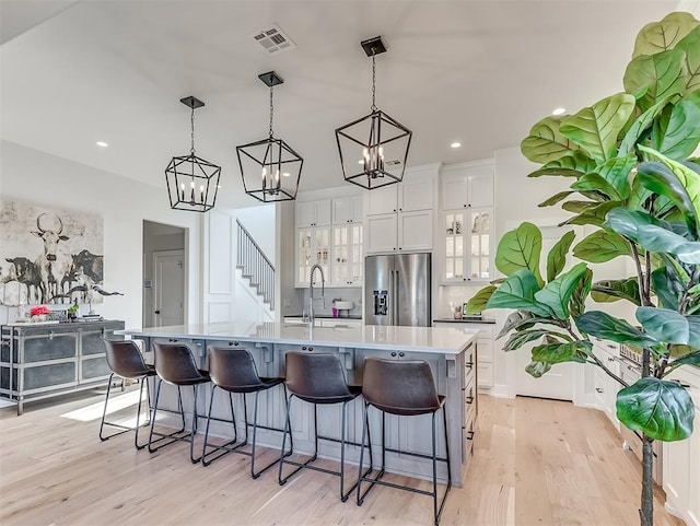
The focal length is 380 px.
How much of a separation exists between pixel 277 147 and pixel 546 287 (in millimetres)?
4096

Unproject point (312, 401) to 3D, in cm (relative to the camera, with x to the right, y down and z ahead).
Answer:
(-24, 90, 248)

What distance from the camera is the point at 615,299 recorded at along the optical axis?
1328 mm

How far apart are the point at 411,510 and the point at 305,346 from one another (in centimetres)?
124

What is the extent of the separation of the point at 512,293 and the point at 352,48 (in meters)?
2.26

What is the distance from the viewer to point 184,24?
2.43 metres

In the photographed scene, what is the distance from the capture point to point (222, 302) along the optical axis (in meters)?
7.35

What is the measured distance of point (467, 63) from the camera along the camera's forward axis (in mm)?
2867

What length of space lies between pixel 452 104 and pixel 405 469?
307 centimetres

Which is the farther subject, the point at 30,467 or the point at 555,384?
the point at 555,384

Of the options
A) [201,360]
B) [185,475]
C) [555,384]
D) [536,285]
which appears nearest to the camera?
[536,285]

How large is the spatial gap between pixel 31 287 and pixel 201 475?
11.2 ft

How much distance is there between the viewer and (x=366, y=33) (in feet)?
8.20

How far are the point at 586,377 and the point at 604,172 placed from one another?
4.22 meters

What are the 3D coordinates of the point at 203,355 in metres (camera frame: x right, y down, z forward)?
(-1.28, 0.81, 3.36)

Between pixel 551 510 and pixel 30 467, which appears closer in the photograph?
pixel 551 510

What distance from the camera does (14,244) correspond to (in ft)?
14.2

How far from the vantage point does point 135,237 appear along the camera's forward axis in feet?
18.9

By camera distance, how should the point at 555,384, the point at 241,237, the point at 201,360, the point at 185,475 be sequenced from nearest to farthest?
the point at 185,475, the point at 201,360, the point at 555,384, the point at 241,237

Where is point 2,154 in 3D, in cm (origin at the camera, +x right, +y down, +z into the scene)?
(-390, -122, 431)

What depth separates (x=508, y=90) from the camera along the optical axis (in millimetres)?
3268

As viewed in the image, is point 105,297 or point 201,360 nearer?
point 201,360

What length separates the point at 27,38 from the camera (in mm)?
2566
